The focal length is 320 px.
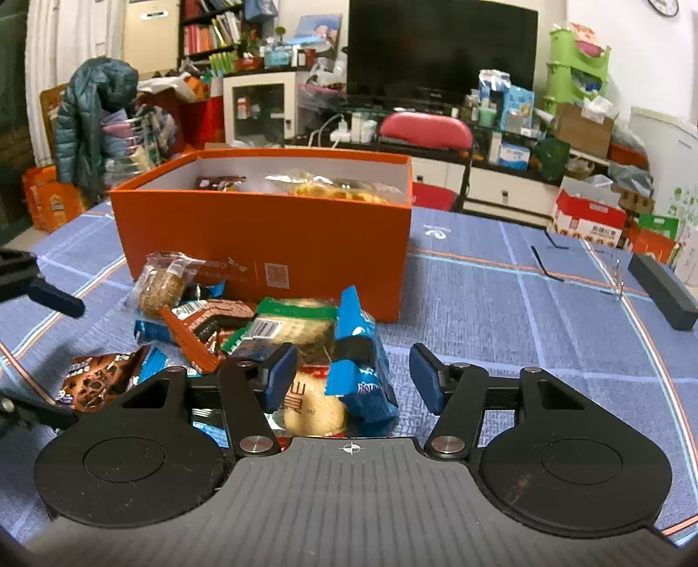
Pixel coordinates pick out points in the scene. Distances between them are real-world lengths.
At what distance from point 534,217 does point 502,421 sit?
1425mm

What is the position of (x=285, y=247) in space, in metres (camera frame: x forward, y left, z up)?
(0.233, 0.052, 0.020)

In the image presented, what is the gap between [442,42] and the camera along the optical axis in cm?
130.5

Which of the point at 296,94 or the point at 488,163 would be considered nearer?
the point at 488,163

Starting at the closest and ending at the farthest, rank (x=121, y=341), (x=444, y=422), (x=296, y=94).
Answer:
(x=444, y=422), (x=121, y=341), (x=296, y=94)

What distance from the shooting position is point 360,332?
0.161 m

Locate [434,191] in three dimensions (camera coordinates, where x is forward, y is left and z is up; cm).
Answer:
(98.1, -24.4, 26.1)

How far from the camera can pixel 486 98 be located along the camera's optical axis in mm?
1288

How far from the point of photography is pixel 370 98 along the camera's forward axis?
5.125 ft

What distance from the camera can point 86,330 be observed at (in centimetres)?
22.2

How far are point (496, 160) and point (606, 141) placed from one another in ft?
2.062

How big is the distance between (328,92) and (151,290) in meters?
1.561

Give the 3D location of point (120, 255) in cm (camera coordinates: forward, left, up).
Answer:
(33.5, 30.3, 2.4)

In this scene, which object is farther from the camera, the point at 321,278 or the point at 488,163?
the point at 488,163

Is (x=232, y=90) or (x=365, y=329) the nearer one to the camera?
(x=365, y=329)

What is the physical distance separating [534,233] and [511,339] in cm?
26.1

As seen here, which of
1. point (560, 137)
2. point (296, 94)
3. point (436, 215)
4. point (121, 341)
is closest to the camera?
point (121, 341)

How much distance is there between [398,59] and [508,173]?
83.1 centimetres

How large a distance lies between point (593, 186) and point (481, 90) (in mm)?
690

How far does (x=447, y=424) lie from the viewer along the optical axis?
2.58 inches

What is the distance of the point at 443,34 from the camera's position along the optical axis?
4.186ft

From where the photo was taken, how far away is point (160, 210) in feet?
0.780

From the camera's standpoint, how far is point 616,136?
112.3cm
